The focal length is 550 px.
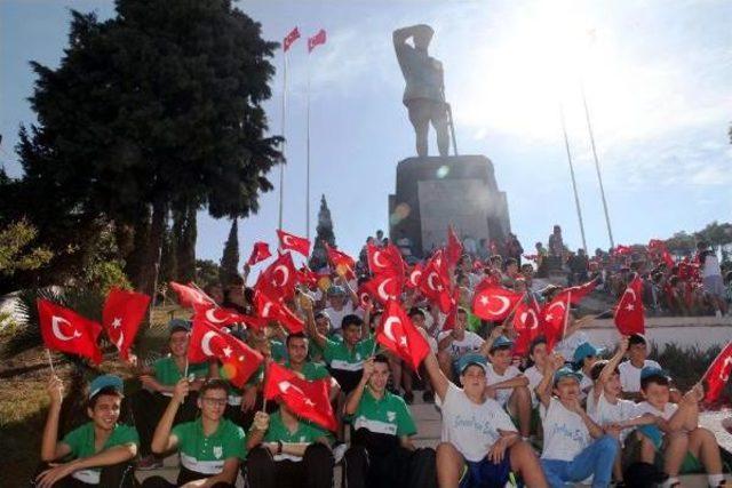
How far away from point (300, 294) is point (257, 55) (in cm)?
1440

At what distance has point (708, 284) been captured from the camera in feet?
38.5

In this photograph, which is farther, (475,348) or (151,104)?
(151,104)

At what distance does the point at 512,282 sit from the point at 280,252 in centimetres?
485

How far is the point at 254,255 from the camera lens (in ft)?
30.7

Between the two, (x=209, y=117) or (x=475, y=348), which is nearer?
(x=475, y=348)

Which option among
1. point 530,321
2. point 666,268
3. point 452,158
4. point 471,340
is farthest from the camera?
point 452,158

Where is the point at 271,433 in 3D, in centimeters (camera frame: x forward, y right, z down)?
(462, -80, 161)

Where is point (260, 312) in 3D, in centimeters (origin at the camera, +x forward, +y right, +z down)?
(609, -118, 77)

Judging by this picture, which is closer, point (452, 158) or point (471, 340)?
point (471, 340)

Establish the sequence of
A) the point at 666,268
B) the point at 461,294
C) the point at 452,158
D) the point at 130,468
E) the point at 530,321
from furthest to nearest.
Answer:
the point at 452,158, the point at 666,268, the point at 461,294, the point at 530,321, the point at 130,468

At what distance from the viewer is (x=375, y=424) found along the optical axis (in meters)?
4.89

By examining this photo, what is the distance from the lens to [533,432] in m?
5.83

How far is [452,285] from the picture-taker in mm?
7793

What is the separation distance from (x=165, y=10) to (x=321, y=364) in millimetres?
15078

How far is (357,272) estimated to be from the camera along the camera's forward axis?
1703cm

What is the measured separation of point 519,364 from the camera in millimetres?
6840

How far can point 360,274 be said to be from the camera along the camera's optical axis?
16172 millimetres

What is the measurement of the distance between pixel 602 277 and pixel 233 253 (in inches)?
639

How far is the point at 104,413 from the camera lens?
408 cm

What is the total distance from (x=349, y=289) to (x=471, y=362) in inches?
185

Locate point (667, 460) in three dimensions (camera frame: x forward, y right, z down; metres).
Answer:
(4.61, 2.55, 1.83)

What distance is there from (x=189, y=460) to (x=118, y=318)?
1626 millimetres
